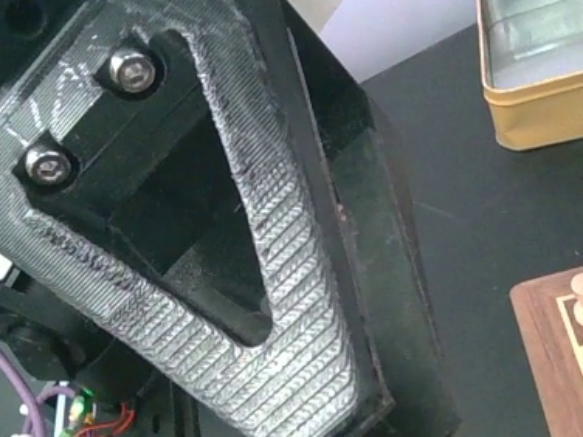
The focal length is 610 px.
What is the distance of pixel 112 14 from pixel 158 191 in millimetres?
44

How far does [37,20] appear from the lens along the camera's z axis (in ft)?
0.341

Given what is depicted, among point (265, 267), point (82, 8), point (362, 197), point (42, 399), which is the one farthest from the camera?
point (42, 399)

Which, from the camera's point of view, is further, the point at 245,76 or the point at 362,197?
the point at 362,197

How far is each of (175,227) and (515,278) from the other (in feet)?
1.021

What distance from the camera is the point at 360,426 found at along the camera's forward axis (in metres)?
0.072

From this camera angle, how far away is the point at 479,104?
0.525 meters

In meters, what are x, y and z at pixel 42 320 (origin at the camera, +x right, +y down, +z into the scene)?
(-0.152, 0.062, 0.367)

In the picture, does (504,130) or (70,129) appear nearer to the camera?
(70,129)

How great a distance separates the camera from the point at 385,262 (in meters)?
0.111

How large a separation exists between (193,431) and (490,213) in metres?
0.264

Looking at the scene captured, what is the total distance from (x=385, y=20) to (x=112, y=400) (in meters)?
0.476

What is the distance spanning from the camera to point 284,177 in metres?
0.082

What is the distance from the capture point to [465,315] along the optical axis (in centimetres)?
39.0

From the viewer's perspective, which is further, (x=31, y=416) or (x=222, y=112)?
(x=31, y=416)

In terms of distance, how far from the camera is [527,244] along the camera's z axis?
1.337ft

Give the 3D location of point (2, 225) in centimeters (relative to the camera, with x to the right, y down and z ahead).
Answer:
(-4.7, 0.1, 9.8)

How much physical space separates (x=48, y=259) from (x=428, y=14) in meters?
0.647

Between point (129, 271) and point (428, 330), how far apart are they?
50 mm

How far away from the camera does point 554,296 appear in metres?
0.345

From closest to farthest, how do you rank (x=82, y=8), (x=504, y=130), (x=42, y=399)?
(x=82, y=8) < (x=504, y=130) < (x=42, y=399)

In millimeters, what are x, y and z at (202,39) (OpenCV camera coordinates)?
(-13, -26, 89)

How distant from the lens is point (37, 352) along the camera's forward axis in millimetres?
378
